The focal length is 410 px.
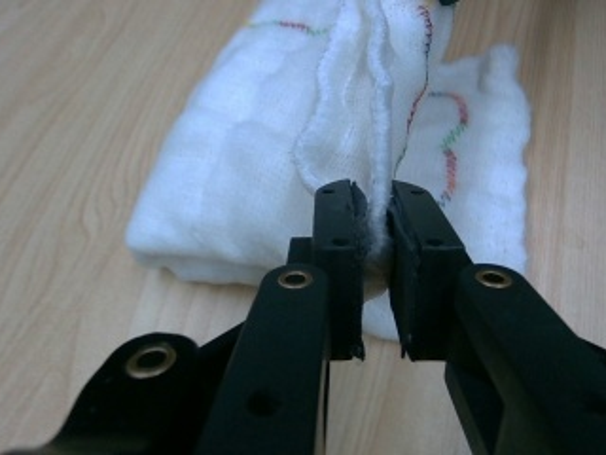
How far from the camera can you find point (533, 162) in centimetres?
16.7

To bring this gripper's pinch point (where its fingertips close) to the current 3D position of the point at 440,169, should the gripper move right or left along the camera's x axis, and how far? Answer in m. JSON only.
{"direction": "right", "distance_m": 0.042}

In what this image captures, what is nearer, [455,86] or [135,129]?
[455,86]

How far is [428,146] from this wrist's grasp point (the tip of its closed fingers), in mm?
81

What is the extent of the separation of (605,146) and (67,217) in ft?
0.787

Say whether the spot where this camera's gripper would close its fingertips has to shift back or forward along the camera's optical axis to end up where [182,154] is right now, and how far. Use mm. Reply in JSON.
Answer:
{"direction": "forward", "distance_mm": 49}

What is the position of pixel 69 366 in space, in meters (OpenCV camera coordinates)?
(-0.088, 0.053, 0.163)

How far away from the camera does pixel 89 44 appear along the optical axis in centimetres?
25.3

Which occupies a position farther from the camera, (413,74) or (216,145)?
(216,145)

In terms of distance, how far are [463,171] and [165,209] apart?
0.378 ft

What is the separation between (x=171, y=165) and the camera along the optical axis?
0.156 meters

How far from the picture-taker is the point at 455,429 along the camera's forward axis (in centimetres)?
12.9

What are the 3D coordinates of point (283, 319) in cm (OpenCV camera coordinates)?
(-0.3, 1.4, 6.5)

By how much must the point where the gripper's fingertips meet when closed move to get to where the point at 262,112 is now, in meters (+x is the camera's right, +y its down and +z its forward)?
(-0.029, -0.037, 0.044)

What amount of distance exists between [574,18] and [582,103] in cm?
5.9

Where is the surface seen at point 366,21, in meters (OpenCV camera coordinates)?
(0.017, -0.054, 0.106)

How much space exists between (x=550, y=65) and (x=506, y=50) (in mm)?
22

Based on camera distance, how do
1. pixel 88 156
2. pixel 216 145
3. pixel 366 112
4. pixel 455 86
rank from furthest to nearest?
pixel 88 156 > pixel 455 86 > pixel 216 145 > pixel 366 112

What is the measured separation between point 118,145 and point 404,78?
0.155 m

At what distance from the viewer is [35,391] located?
162 millimetres

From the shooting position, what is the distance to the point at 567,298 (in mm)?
140

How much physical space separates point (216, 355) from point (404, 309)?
0.039 meters

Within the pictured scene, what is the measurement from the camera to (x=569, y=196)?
0.515ft

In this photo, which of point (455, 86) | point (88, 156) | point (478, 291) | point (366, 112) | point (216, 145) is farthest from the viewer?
point (88, 156)

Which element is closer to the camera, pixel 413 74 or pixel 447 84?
pixel 413 74

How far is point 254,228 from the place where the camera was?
0.128 metres

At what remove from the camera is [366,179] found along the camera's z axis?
4.01 inches
